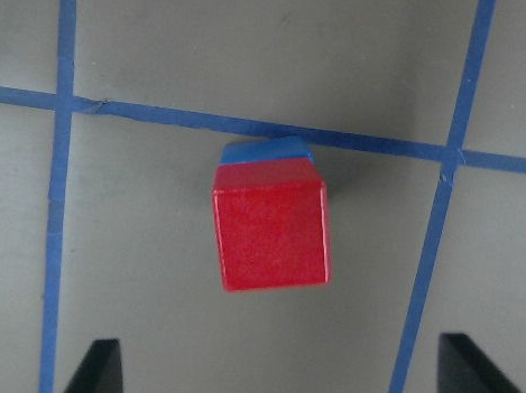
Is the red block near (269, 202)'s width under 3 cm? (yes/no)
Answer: No.
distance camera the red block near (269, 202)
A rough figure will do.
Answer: It's roughly 22 cm from the lens.
